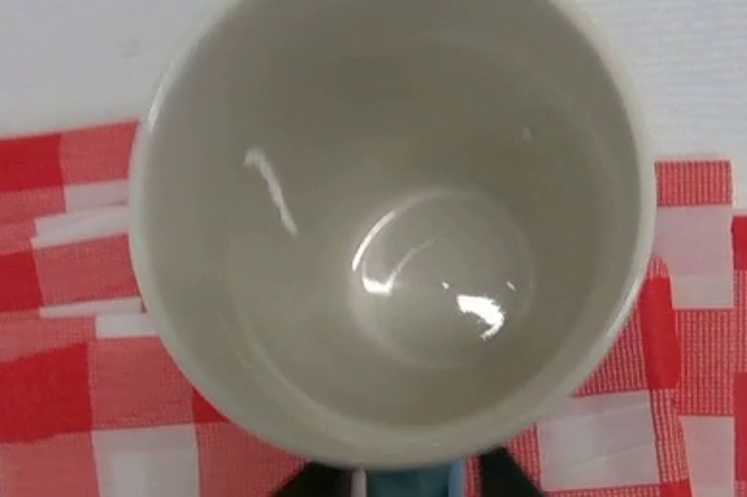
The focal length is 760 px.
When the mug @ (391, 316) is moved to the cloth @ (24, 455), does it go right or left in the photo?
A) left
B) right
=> A
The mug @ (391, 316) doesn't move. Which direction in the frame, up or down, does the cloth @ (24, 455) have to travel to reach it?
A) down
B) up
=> B
